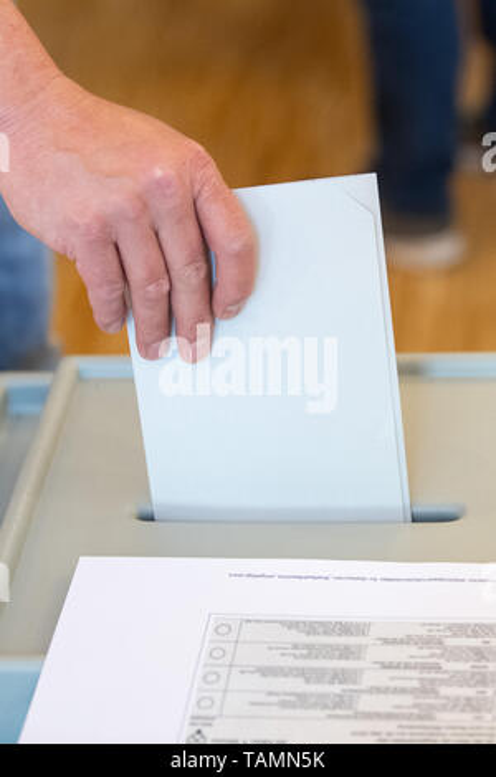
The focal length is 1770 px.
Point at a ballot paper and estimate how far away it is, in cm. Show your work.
Position in the image: (288, 377)
Opposite edges: (242, 516), (357, 176)
Span in the image = sqrt((357 - 242)^2 + (516 - 176)^2) = 359 px
Physical span: about 19.9 cm
Depth = focal length * physical span / span in the image = 1770 * 19.9 / 359 = 98.1 cm
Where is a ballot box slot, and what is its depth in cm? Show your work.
Position in the image: (417, 513)
Opposite edges: (136, 516), (463, 513)
Span in the image = sqrt((463 - 136)^2 + (516 - 513)^2) = 327 px
Physical span: about 18.7 cm
Depth = focal length * physical span / span in the image = 1770 * 18.7 / 327 = 101.2 cm
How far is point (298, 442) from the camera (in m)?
0.992
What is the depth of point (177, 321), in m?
0.969
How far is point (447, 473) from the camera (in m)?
1.036
